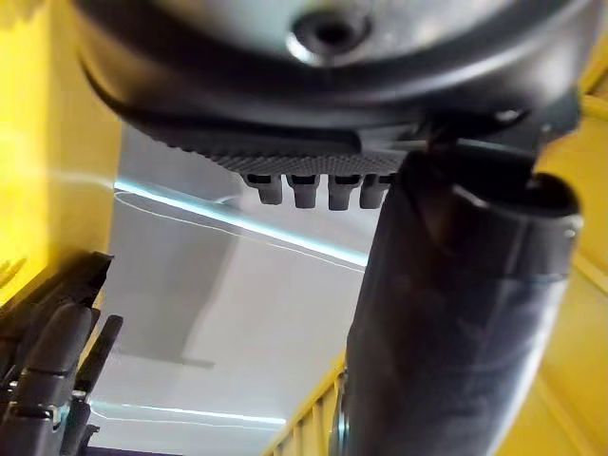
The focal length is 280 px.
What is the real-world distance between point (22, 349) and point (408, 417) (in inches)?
8.12

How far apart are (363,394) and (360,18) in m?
0.074

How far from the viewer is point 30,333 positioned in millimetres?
155

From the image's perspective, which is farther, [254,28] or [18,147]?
[18,147]

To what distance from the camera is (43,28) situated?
88 mm

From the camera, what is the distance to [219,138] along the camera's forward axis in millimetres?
64

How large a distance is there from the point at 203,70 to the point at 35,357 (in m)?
0.180

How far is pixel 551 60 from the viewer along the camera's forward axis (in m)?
0.045

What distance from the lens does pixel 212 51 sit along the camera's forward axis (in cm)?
4.6

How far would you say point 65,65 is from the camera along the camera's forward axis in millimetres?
128

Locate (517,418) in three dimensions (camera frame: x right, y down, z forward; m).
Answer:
(0.141, 0.123, 0.202)

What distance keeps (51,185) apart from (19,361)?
106 mm

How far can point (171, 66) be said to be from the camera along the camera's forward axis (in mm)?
48

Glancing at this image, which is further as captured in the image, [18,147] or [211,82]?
[18,147]

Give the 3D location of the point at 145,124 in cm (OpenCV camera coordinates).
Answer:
(-3.3, -2.3, 5.5)

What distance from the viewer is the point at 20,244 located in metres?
0.188

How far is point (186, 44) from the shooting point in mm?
45

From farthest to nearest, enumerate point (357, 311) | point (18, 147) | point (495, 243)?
1. point (18, 147)
2. point (357, 311)
3. point (495, 243)

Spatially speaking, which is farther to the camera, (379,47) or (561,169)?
(561,169)

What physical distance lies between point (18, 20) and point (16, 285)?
0.576ft

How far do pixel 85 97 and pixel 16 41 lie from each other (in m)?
0.116

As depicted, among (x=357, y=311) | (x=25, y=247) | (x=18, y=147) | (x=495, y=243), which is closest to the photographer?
(x=495, y=243)

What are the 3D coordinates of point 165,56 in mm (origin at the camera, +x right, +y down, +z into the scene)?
(-25, -31, 47)
